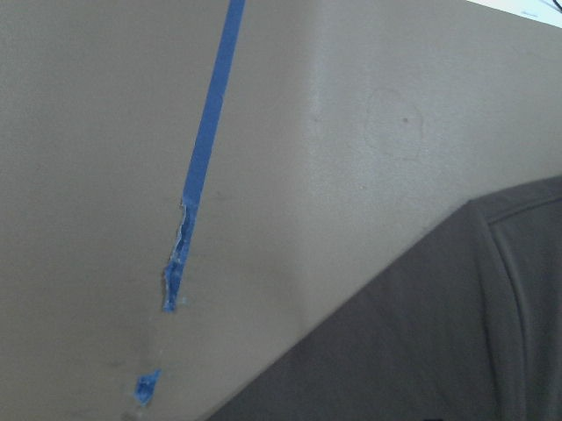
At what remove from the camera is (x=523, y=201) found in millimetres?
262

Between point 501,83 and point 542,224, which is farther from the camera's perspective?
point 501,83

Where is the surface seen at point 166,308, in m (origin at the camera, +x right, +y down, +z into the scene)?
(-0.058, 0.048, 0.205)

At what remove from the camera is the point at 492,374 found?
22.6 centimetres

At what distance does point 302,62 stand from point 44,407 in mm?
235

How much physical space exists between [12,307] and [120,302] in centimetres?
4.9

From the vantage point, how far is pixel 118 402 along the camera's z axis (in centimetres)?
18.9

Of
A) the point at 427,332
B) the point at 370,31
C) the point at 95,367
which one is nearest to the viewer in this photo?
the point at 95,367

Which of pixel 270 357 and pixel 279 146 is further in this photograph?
pixel 279 146

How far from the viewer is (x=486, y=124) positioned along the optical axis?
10.82 inches

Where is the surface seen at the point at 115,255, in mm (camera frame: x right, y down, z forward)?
(-85, 22, 208)

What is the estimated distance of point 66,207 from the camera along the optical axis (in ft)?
0.693

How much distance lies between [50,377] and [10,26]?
0.648ft

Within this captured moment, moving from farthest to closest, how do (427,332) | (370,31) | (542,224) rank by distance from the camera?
(370,31) → (542,224) → (427,332)

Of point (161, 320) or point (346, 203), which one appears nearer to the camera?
point (161, 320)

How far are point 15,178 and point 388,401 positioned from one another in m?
0.225

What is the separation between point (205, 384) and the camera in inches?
7.79

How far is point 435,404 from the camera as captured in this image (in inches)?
8.43

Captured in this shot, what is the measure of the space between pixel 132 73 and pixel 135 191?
74mm

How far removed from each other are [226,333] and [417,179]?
0.146m

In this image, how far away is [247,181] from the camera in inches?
9.15

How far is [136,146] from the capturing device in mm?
227

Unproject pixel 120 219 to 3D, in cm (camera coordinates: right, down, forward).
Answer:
(-8.4, 0.4, 21.4)
